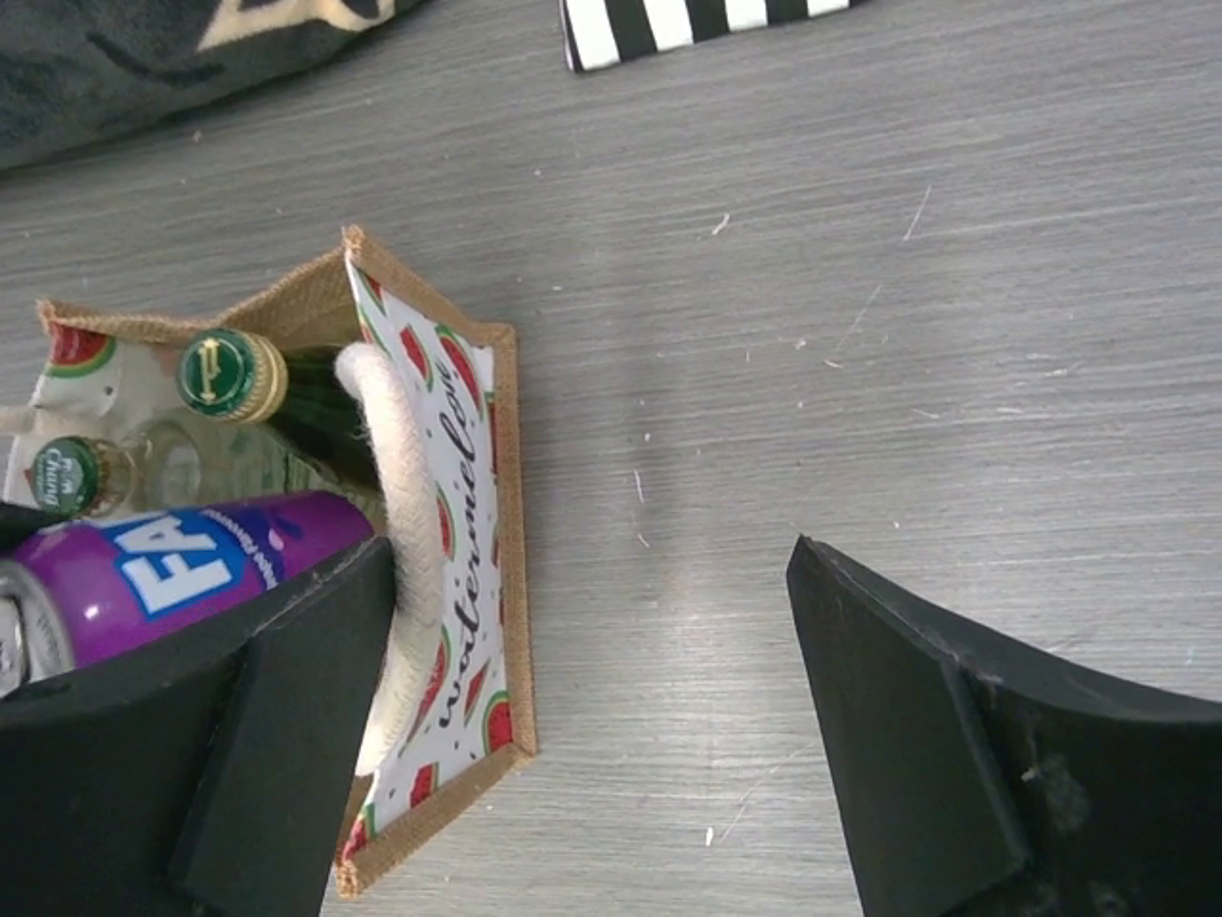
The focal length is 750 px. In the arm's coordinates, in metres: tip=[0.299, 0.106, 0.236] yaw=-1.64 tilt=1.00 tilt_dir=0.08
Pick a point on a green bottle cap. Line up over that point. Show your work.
Green bottle cap: at (231, 371)
Going straight down, the gripper lands at: (696, 552)
Offset right in the image ≈ -0.112 m
Offset up in the image ≈ 0.050 m
Image right, in the arm's axes = (cos(yaw), sin(yaw)) = (cos(-1.64), sin(-1.64)) = (-0.069, -0.998)
Image up, in the arm's axes = (-sin(yaw), cos(yaw)) = (0.998, -0.069)
Move = offset right × image right + offset up × image up = -0.112 × (-0.069, -0.998) + 0.050 × (0.998, -0.069) = (0.058, 0.108) m
Goal = tip + move = (0.299, 0.106) + (0.058, 0.108) = (0.357, 0.214) m
Distance to move = √(0.058² + 0.108²) = 0.123 m
Already lined up (within 0.02 m)? 0.123 ≥ 0.02, so no
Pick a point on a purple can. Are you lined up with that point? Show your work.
Purple can: at (90, 587)
Going straight down, the gripper lands at: (696, 552)
Offset right in the image ≈ -0.131 m
Offset up in the image ≈ -0.009 m
Image right, in the arm's axes = (cos(yaw), sin(yaw)) = (cos(-1.64), sin(-1.64)) = (-0.069, -0.998)
Image up, in the arm's axes = (-sin(yaw), cos(yaw)) = (0.998, -0.069)
Move = offset right × image right + offset up × image up = -0.131 × (-0.069, -0.998) + (-0.009) × (0.998, -0.069) = (0.000, 0.131) m
Goal = tip + move = (0.299, 0.106) + (0.000, 0.131) = (0.299, 0.237) m
Distance to move = √(0.000² + 0.131²) = 0.131 m
Lined up (within 0.02 m)? 0.131 ≥ 0.02, so no
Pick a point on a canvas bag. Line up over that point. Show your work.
Canvas bag: at (472, 734)
Going straight down, the gripper lands at: (696, 552)
Offset right in the image ≈ -0.092 m
Offset up in the image ≈ -0.079 m
Image right, in the arm's axes = (cos(yaw), sin(yaw)) = (cos(-1.64), sin(-1.64)) = (-0.069, -0.998)
Image up, in the arm's axes = (-sin(yaw), cos(yaw)) = (0.998, -0.069)
Move = offset right × image right + offset up × image up = -0.092 × (-0.069, -0.998) + (-0.079) × (0.998, -0.069) = (-0.072, 0.097) m
Goal = tip + move = (0.299, 0.106) + (-0.072, 0.097) = (0.227, 0.203) m
Distance to move = √((-0.072)² + 0.097²) = 0.121 m
Already lined up (within 0.02 m)? 0.121 ≥ 0.02, so no
